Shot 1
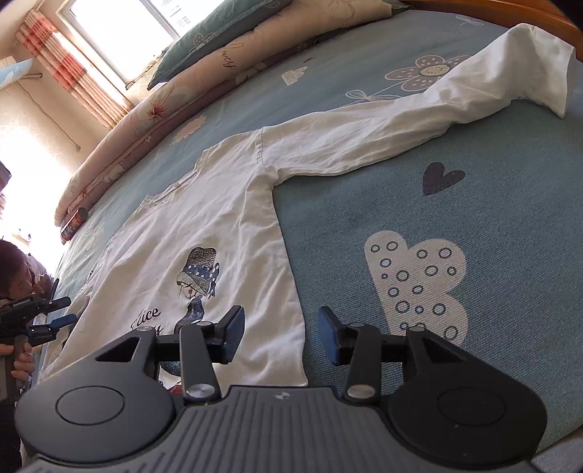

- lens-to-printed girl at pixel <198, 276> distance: 29.4 cm
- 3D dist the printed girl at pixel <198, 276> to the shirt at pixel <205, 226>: 8.1 cm
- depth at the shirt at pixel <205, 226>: 34.7 cm
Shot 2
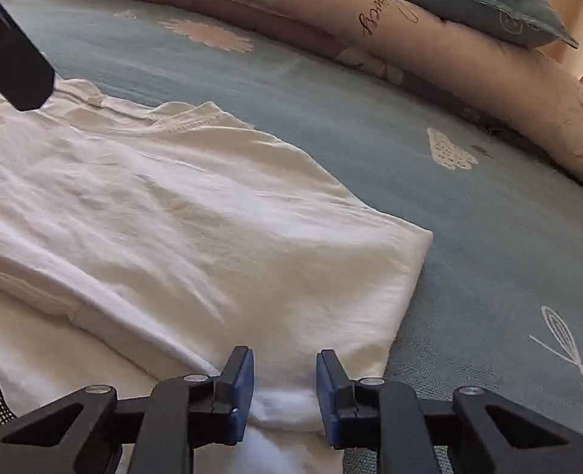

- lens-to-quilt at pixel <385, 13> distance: 68.2 cm
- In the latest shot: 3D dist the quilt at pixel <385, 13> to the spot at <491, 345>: 63.7 cm
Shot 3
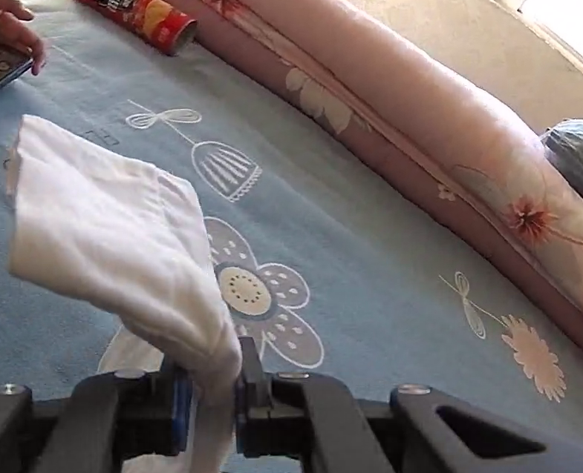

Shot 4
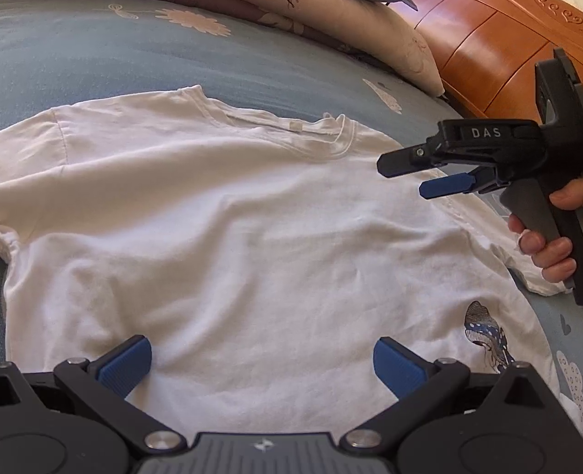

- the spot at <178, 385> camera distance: 13.1 cm
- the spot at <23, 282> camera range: 11.4 cm
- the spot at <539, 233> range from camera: 20.7 cm
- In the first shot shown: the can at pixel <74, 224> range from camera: 99.5 cm
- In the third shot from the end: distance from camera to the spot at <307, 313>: 16.6 cm
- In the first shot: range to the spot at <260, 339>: 20.2 cm
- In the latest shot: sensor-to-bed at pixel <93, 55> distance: 29.4 cm
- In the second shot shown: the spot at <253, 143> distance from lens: 30.6 cm
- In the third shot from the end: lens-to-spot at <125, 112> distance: 30.6 cm
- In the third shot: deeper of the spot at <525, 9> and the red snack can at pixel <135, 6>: the spot at <525, 9>
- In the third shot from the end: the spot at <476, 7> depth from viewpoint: 70.1 cm
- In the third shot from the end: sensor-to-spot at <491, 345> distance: 22.1 cm
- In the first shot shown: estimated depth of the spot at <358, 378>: 6.2 cm
